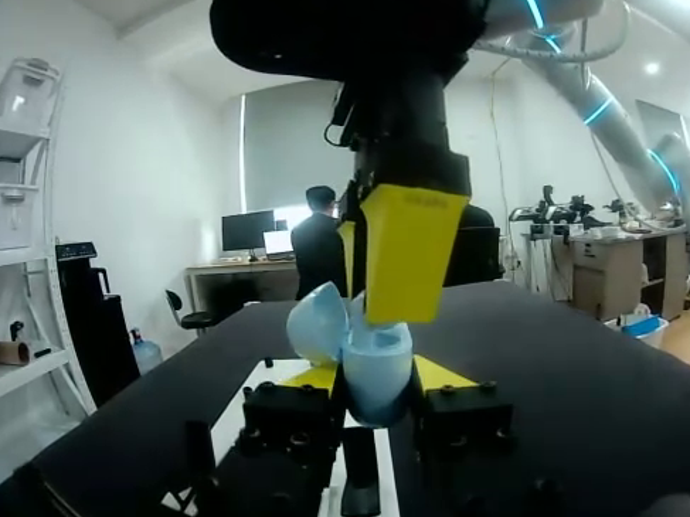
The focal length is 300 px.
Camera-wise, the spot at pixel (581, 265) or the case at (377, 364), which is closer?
the case at (377, 364)
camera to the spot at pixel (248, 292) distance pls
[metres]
2.696 metres
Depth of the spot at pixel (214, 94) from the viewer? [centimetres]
259.5 centimetres
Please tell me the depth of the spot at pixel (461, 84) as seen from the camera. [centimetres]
249.9 centimetres
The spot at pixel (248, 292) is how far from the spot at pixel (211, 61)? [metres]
2.136 metres
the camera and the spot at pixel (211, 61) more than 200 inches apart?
no
